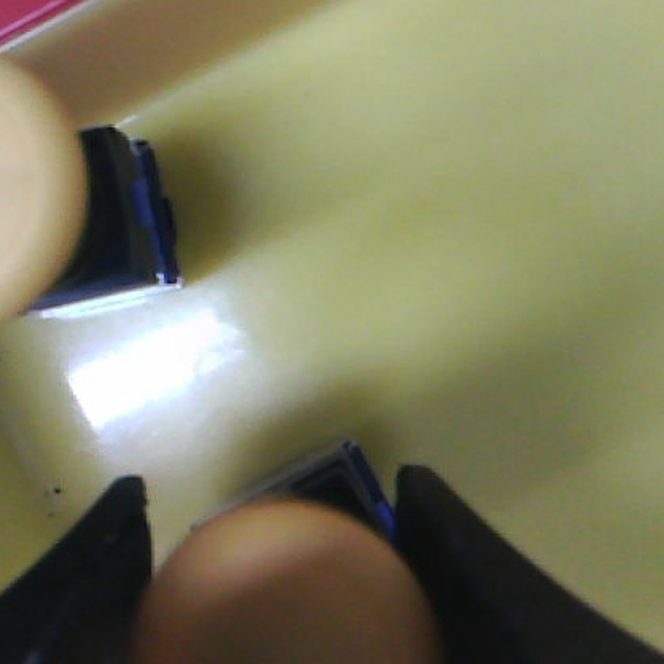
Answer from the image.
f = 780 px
Only counting the approach direction, the yellow tray @ 475,187 is forward of the fingertip plane by 7.3 cm.
Viewed through the wrist-mounted camera, the yellow tray @ 475,187 is displaced vertically from the gripper's boresight by 3.7 cm up.
